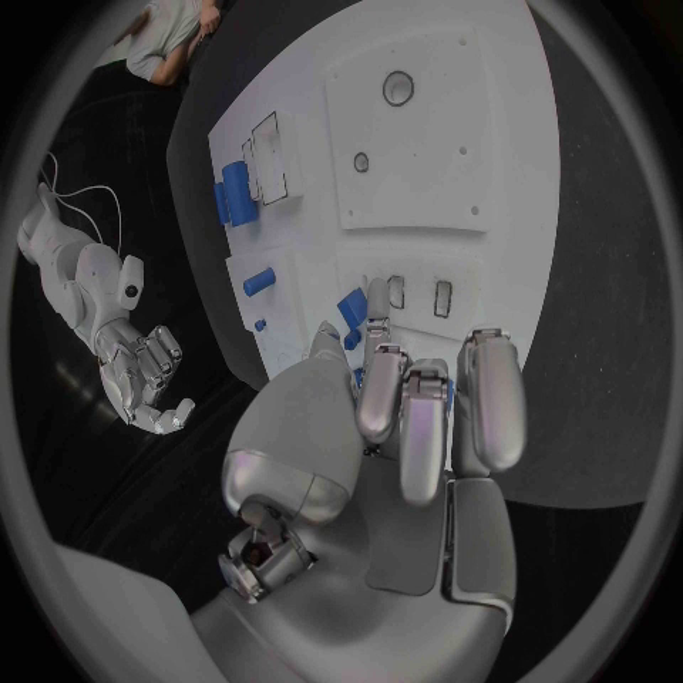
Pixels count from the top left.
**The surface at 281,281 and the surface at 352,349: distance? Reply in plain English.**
10.2 cm or so.

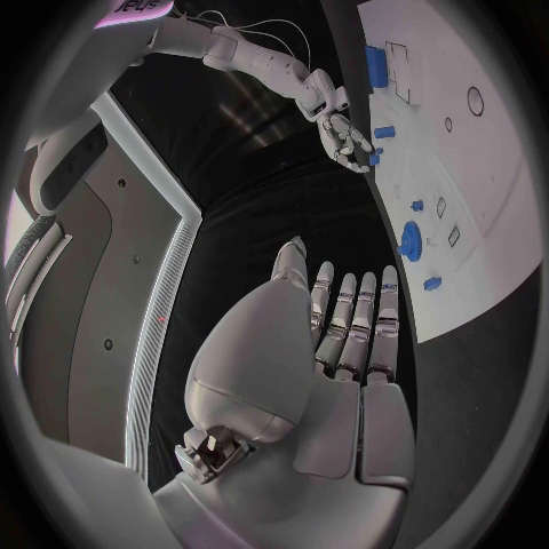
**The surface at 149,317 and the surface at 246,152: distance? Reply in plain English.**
134.4 cm or so.

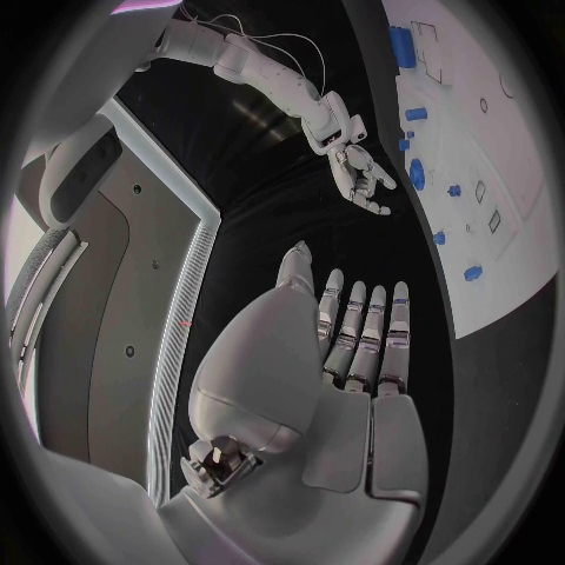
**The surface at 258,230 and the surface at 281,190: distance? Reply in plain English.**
31.6 cm or so.

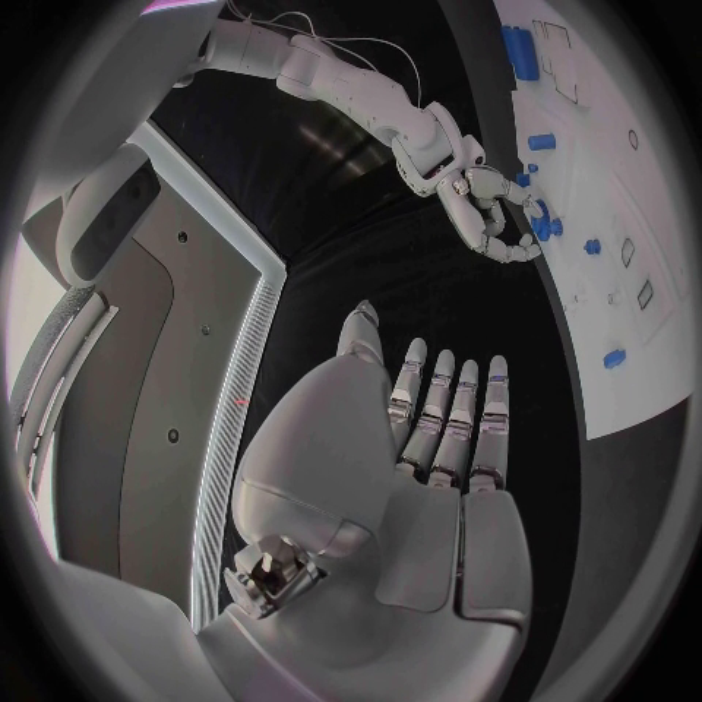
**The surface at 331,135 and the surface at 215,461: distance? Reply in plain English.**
169.9 cm or so.

